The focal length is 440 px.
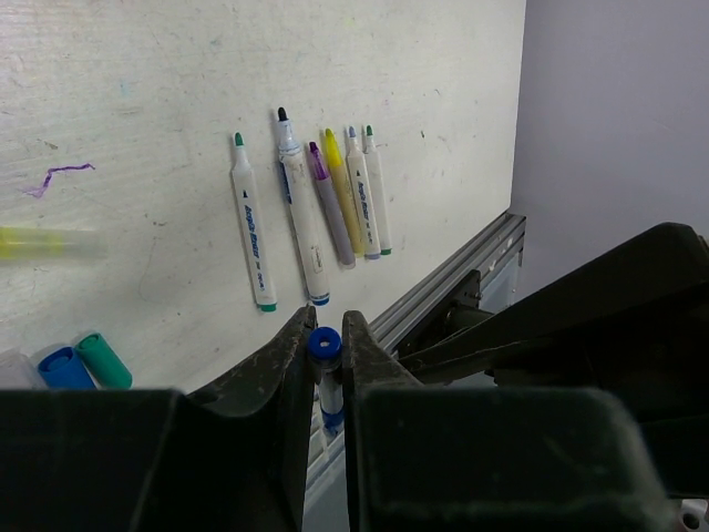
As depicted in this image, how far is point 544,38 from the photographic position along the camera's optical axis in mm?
585

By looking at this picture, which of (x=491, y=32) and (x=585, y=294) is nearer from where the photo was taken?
(x=585, y=294)

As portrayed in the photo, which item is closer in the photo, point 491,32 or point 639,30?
point 491,32

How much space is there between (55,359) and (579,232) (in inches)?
27.49

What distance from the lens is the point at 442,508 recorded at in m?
0.029

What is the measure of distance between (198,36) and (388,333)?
1.016 ft

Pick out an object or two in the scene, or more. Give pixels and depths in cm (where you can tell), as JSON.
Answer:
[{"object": "blue cap", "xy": [64, 368], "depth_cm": 18.3}, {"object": "green cap", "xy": [102, 359], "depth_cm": 19.9}, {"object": "blue pen", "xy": [329, 405]}]

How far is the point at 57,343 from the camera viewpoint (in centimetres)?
19.0

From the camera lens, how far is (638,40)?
53.1cm

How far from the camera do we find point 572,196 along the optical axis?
2.151 feet

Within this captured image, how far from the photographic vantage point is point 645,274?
0.131 m

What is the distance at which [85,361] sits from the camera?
0.196 meters

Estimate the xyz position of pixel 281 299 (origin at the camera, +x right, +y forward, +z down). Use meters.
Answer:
(-0.044, 0.301, 0.020)

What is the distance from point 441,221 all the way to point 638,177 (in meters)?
0.328

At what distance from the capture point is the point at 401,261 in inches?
16.82

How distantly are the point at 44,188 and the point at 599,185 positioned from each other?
67.2 centimetres

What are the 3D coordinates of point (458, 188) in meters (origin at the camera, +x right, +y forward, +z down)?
(0.128, 0.497, -0.093)

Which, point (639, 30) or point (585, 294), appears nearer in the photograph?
point (585, 294)
